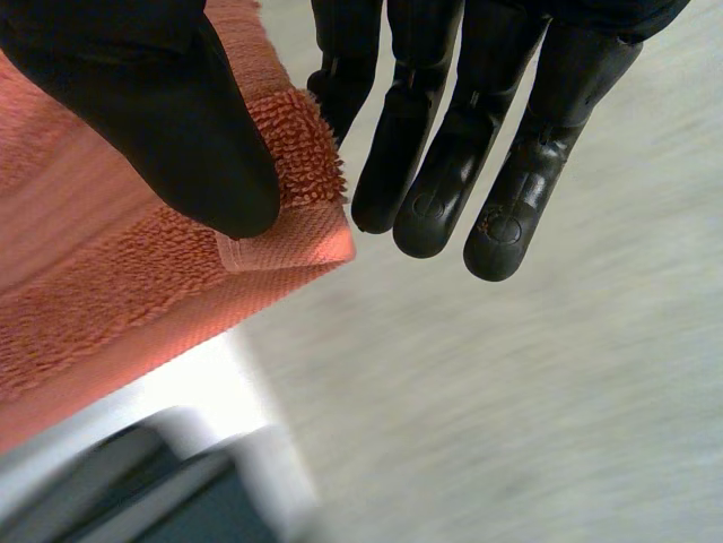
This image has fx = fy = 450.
distance camera to the spot at pixel x=350, y=353 (centimetres):
58.0
the spot at pixel x=157, y=492 depth value (centimetres):
20.6
the spot at pixel x=699, y=43 depth (centimetres):
48.1
